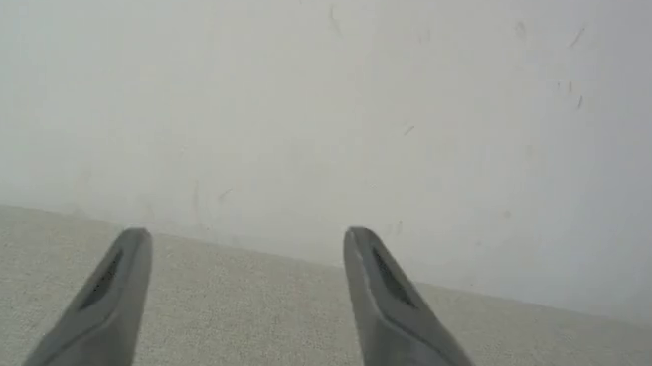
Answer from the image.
The camera depth at the pale wall at (268, 27) is 21 in.
The distance from the pale wall at (268, 27) to the spot at (195, 45) is 3 in.
From where the picture was taken, the spot at (201, 34) is about 21 in away.
From the viewpoint of this photo, the spot at (167, 291) is 15 in away.
The camera sees the spot at (195, 45) at a depth of 21 in.
